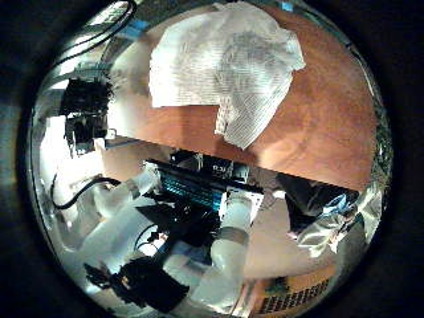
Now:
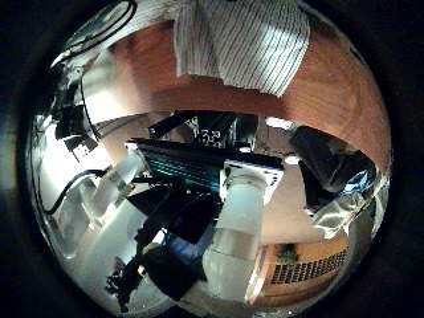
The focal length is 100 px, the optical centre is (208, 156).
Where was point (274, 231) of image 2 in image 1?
[263, 264]
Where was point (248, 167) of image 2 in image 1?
[242, 191]
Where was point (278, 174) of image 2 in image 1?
[260, 196]
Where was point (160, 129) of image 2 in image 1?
[178, 158]
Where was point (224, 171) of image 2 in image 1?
[226, 194]
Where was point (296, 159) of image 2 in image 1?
[282, 193]
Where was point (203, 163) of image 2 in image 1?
[210, 187]
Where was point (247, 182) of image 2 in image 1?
[240, 201]
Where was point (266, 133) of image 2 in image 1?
[257, 172]
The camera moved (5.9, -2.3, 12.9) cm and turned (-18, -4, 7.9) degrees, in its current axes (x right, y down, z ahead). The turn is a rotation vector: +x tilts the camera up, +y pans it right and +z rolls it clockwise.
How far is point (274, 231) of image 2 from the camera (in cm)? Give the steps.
In image 1: (263, 264)
Lens distortion: too large to triangulate
Depth ≈ 184.0 cm
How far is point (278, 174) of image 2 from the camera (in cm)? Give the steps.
In image 1: (260, 196)
Lens distortion: too large to triangulate
Depth ≈ 17.9 cm
